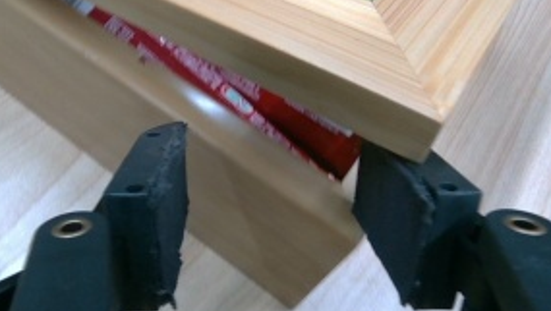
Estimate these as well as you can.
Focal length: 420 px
Question: Guess how far point <258, 116> is from the lens. In cm, please.
Answer: About 14.6 centimeters

Question: Tell me which of the slightly raised lid @ <242, 22> and point <99, 126> sits nearer to the lens.
Answer: The slightly raised lid @ <242, 22>

Question: which one closer to camera, point <76, 263> or point <231, 176>?
Answer: Point <76, 263>

Question: how far away is point <151, 236> from the slightly raised lid @ <242, 22>
In cm, please.
Answer: About 4.6 centimeters

Question: How far is point <420, 186> from where the picture was taken? In cm, please.
Answer: About 7.7 centimeters

Question: How far apart, point to point, are point <76, 263> and point <99, 126>? In cm, please.
Answer: About 10.0 centimeters

Question: Point <530, 170> — depth? In cm, please.
Answer: About 22.9 centimeters

